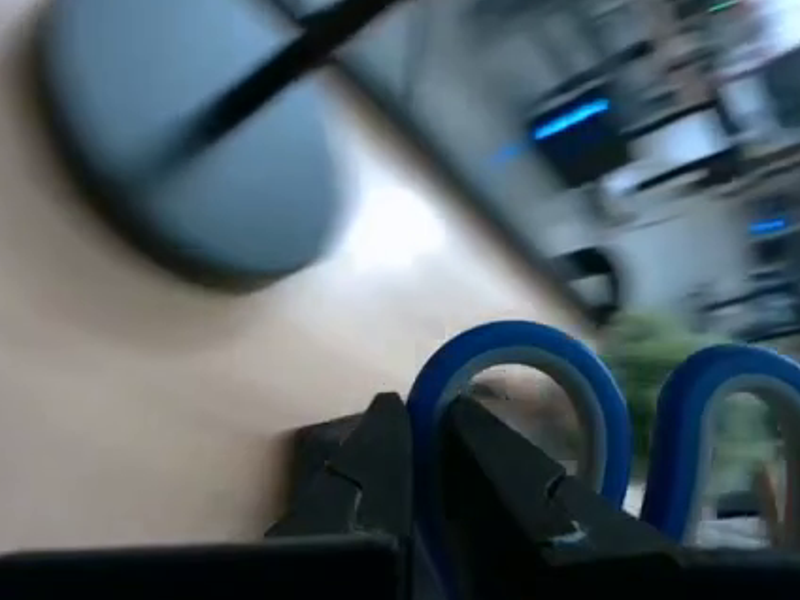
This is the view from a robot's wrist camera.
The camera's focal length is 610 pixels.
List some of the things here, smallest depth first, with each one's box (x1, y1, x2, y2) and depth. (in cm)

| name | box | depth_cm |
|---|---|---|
| green plant | [600, 313, 774, 492] | 44.8 |
| black computer monitor | [528, 87, 630, 189] | 349.3 |

